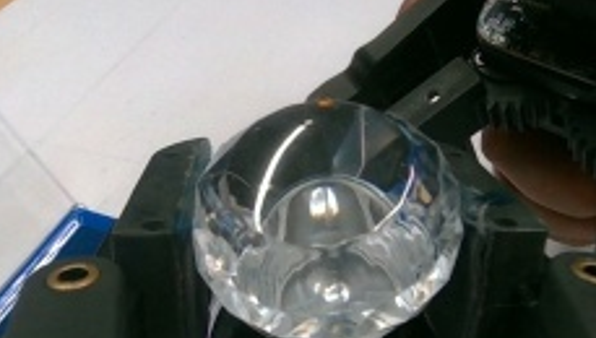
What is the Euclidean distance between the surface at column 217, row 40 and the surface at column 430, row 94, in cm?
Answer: The real-world distance between the surface at column 217, row 40 and the surface at column 430, row 94 is approximately 29.1 cm.
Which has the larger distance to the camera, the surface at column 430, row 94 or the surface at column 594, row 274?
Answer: Of the surface at column 430, row 94 and the surface at column 594, row 274, the one farther from the camera is the surface at column 430, row 94.
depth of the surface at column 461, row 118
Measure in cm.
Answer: In camera coordinates, the surface at column 461, row 118 has a depth of 14.6 cm.
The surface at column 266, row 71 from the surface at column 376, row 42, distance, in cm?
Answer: The actual distance between the surface at column 266, row 71 and the surface at column 376, row 42 is close to 22.9 cm.
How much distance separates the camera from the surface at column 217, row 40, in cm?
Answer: The surface at column 217, row 40 is at a depth of 41.3 cm.
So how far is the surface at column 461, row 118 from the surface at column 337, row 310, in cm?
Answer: The straight-line distance between the surface at column 461, row 118 and the surface at column 337, row 310 is 8.5 cm.
